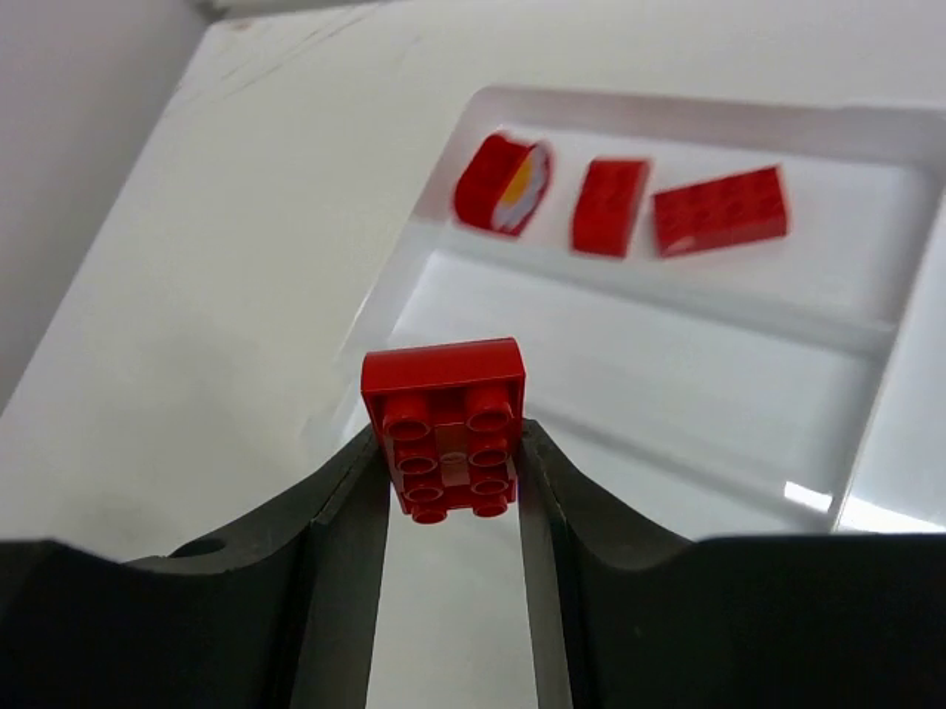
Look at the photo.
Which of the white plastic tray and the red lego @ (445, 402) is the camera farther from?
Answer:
The white plastic tray.
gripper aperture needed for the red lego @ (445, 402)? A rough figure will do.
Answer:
3 centimeters.
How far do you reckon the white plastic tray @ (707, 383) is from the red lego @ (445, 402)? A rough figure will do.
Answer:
20 centimeters.
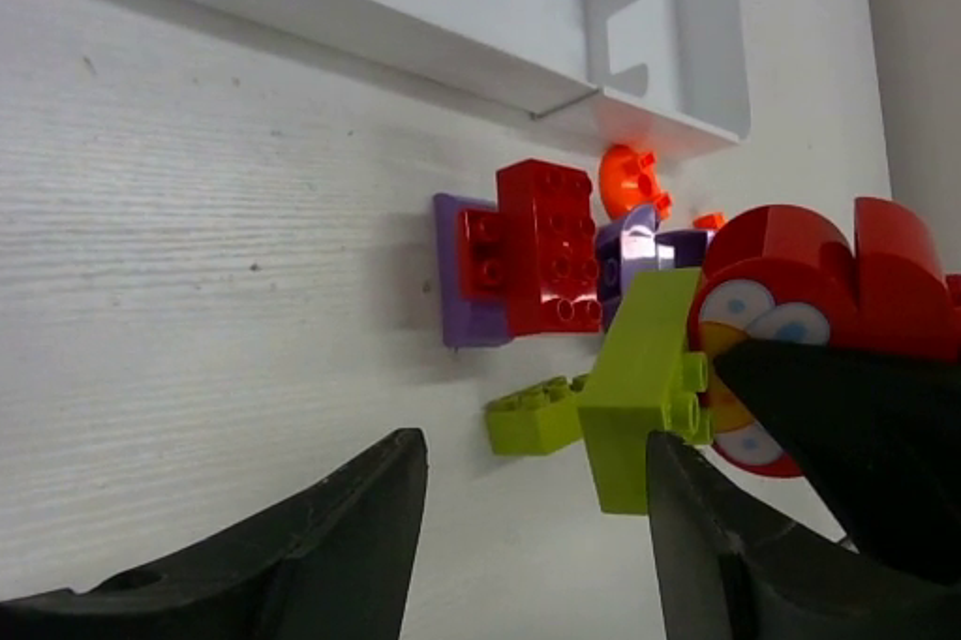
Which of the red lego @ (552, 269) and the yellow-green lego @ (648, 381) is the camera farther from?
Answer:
The red lego.
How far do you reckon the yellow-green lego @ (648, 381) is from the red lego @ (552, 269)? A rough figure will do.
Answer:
11 centimeters.
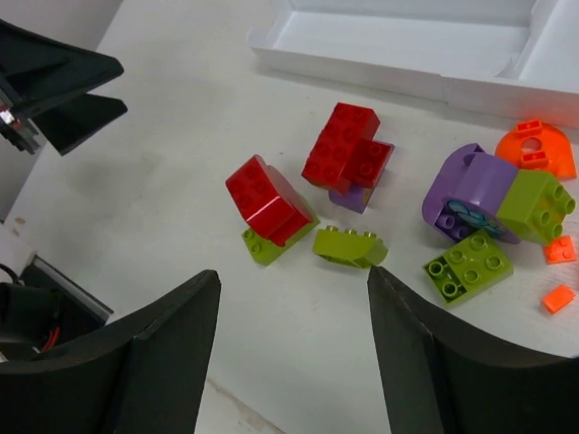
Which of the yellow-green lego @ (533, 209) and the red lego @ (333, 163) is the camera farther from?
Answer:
The red lego.
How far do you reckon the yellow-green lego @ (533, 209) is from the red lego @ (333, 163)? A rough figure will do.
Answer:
13 centimeters.
